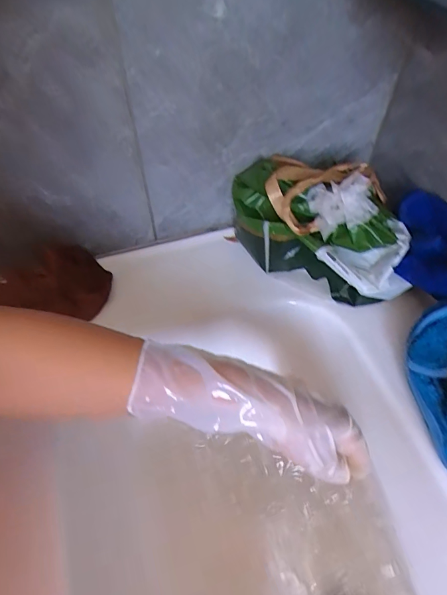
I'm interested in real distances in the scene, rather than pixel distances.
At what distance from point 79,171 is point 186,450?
1.043ft

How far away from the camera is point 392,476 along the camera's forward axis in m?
0.391

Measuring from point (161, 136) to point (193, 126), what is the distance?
3.2 cm

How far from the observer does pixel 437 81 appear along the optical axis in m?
0.351

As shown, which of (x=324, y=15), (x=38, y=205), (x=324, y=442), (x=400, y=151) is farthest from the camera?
(x=400, y=151)

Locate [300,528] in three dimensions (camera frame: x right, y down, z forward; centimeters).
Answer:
(8.1, 24.4, 40.1)

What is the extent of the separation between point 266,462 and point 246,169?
32.6 cm

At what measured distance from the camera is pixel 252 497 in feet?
1.373

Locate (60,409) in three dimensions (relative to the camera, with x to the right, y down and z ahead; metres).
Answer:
(-0.108, 0.074, 0.251)

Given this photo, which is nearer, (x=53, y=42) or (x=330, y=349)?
(x=53, y=42)

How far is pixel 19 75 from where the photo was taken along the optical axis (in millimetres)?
296

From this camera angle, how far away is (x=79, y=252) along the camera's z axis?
417mm

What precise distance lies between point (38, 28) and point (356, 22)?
25.8 centimetres

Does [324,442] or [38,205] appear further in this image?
[38,205]

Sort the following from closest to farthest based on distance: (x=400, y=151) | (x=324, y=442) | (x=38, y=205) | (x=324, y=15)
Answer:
(x=324, y=442) → (x=324, y=15) → (x=38, y=205) → (x=400, y=151)

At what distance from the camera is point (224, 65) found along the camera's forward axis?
0.330 metres

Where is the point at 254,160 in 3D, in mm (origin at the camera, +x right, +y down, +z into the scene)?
(34, -149, 413)

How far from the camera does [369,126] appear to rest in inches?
16.92

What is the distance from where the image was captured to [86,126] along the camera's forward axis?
334 mm

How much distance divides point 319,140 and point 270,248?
138mm

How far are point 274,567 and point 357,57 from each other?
509 millimetres

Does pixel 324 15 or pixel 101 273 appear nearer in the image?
pixel 324 15

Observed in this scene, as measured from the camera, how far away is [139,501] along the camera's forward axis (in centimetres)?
41.4
